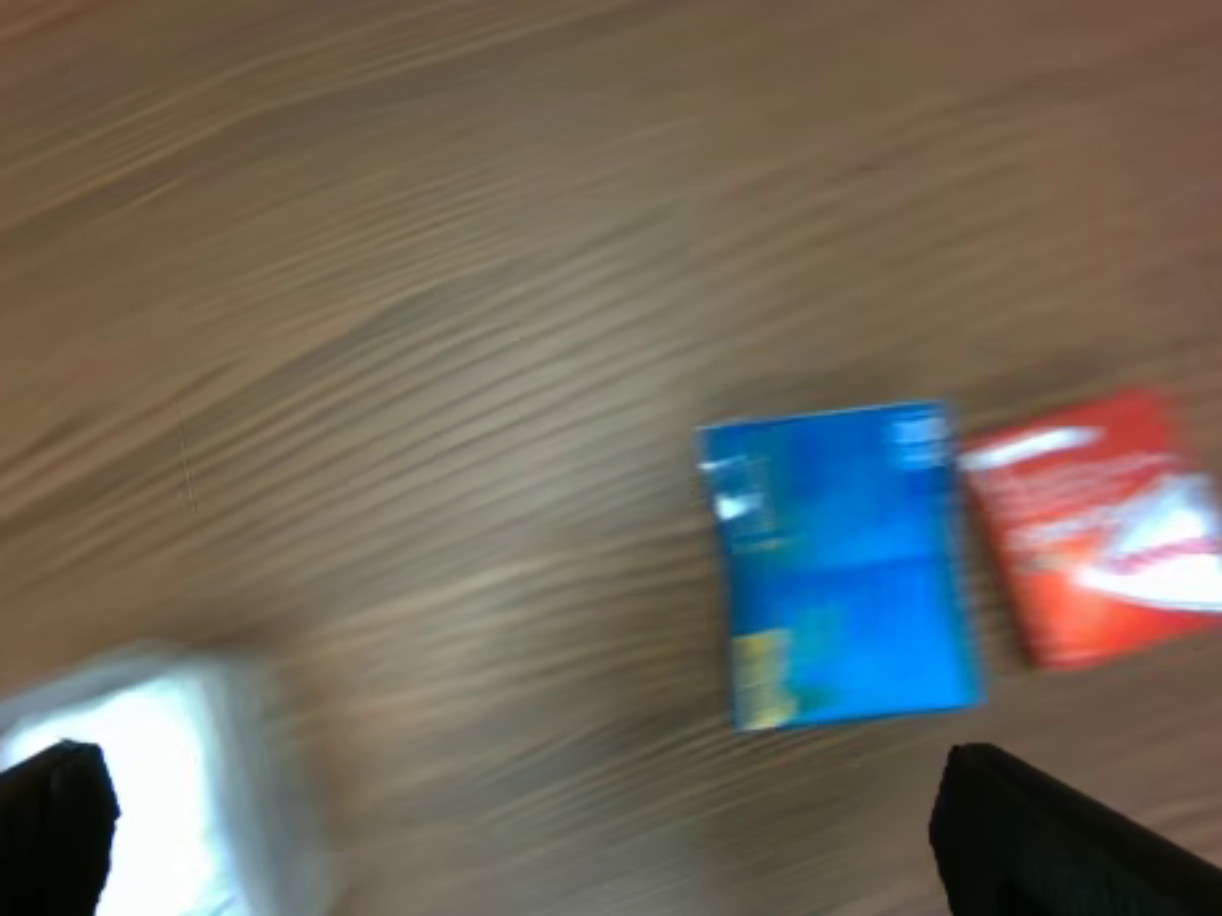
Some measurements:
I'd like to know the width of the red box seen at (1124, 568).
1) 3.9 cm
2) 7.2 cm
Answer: 2
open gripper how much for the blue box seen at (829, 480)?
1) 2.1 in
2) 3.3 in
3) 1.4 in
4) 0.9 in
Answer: 2
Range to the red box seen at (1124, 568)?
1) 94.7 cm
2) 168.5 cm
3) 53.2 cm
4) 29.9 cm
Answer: 4
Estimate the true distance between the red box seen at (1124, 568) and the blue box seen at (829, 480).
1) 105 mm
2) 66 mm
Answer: 1
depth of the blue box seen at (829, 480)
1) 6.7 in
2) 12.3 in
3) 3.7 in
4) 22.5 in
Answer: 2
